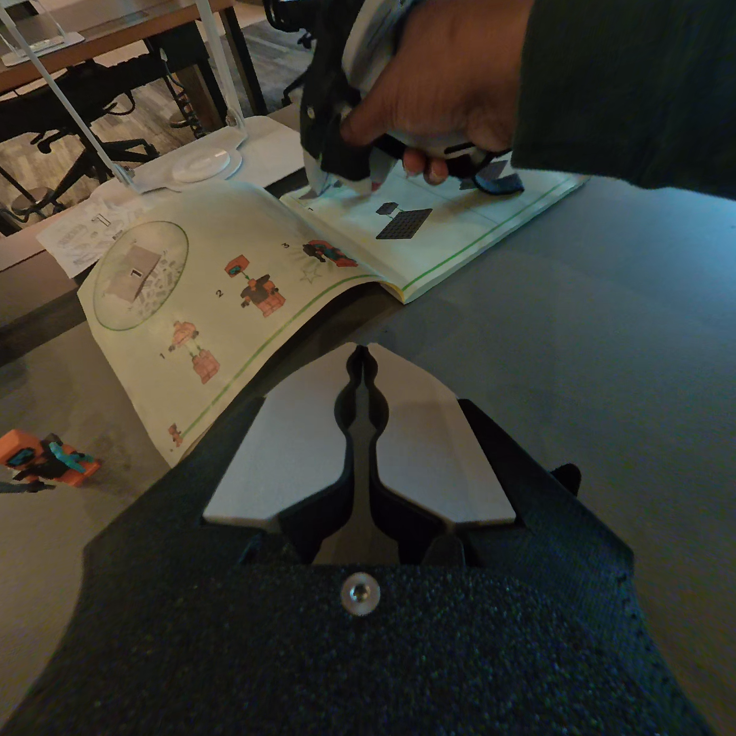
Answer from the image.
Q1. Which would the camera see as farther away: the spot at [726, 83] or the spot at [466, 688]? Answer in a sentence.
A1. The spot at [726, 83] is farther.

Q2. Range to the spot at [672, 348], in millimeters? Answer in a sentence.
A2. The depth is 179 millimetres.

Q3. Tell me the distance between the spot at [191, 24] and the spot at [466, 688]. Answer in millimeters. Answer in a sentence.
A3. It comes to 1728 millimetres.

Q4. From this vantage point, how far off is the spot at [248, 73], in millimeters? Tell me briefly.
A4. Roughly 1508 millimetres.

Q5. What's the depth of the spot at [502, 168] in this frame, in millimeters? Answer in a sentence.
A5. I'd estimate 283 millimetres.

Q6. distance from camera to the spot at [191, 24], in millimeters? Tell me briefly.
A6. Looks like 1111 millimetres.

